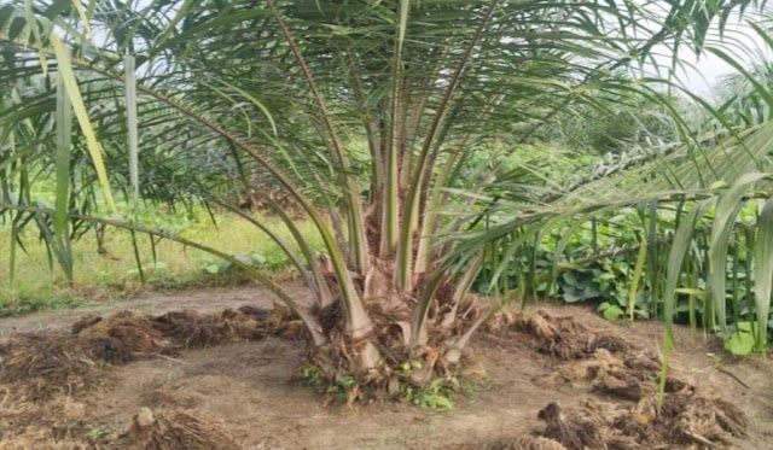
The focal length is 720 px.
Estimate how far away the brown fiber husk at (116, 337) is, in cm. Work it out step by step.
Endpoints: (74, 325), (170, 346)
True size ≈ 42.1 cm
Size in pixels = √((170 - 74)² + (346 - 325)²) = 98 px
Distance from the camera = focal length · true size / size in pixels = 720 · 42.1 / 98 = 309.3 cm
